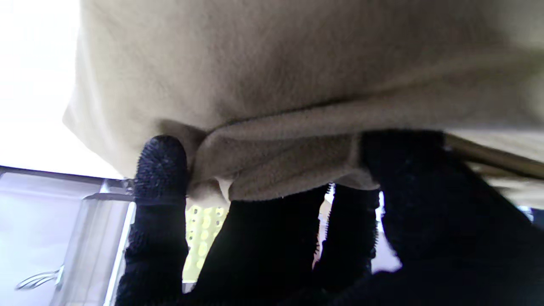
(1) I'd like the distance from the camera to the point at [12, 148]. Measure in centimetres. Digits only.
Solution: 34.8
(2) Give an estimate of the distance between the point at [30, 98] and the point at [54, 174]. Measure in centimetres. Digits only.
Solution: 32.7
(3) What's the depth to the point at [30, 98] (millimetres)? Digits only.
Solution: 224
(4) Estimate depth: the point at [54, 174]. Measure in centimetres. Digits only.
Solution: 46.6
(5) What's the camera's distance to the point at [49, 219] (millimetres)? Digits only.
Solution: 454
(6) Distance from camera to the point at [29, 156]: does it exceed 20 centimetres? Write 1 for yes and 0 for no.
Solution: 1
